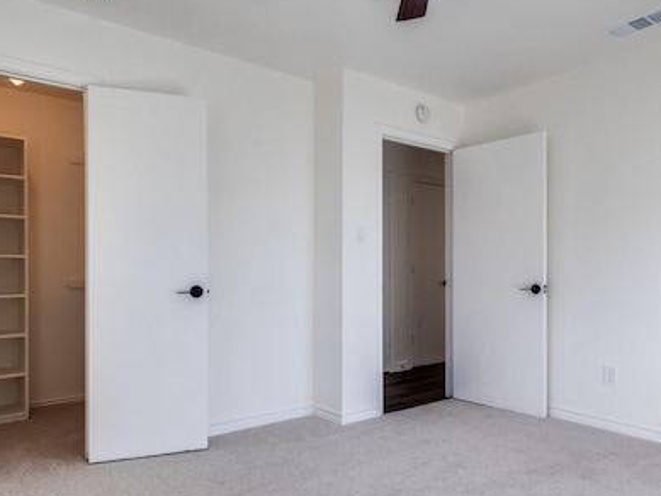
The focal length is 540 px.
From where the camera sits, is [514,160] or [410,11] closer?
[410,11]

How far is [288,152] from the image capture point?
13.0ft

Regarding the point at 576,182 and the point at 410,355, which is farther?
the point at 410,355

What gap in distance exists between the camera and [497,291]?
4060mm

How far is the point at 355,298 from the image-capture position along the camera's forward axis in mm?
3806

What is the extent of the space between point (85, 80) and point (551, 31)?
2695mm

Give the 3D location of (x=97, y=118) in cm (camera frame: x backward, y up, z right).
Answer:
(-311, 71, -127)

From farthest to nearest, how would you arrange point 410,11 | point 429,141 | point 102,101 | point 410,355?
point 410,355, point 429,141, point 102,101, point 410,11

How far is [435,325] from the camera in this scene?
6045 mm

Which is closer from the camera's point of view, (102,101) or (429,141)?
(102,101)

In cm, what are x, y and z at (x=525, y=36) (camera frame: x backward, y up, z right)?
(-321, 127, 119)

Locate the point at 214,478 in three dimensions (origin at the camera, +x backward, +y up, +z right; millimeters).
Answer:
(-2755, -1178, -582)

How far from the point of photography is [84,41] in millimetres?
3191

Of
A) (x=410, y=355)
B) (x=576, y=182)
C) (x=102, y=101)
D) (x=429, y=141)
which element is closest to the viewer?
(x=102, y=101)

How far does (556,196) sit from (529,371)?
129 centimetres

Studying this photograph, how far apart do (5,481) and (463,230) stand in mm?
3401

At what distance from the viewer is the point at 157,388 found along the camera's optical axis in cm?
317

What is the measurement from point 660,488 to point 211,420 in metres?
2.59

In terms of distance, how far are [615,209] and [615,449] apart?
5.00ft

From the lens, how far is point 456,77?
3.91 m

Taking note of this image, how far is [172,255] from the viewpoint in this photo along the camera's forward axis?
324cm

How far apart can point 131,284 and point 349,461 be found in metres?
1.58

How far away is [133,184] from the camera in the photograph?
3.16 metres
